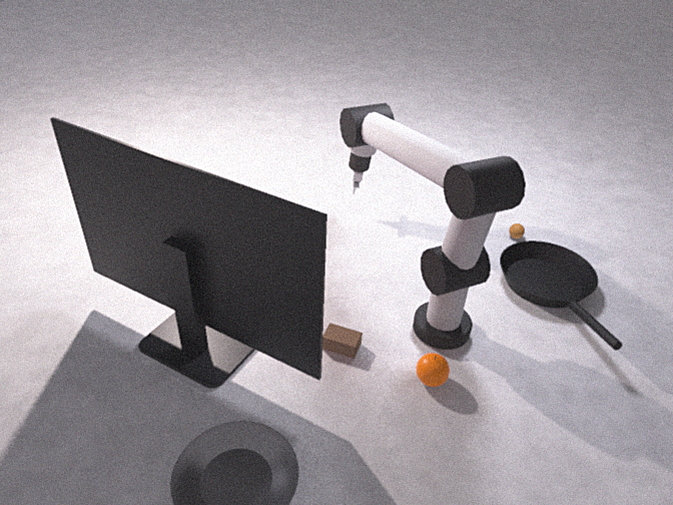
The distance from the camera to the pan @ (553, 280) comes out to 56.2in.
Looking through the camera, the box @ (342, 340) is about 46.7in away.
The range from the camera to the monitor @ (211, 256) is 40.1in.
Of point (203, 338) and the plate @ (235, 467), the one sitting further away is point (203, 338).
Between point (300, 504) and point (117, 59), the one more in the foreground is point (300, 504).
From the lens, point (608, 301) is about 54.2in away.
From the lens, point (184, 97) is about 89.4in away.
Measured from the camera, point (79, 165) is 42.7in away.
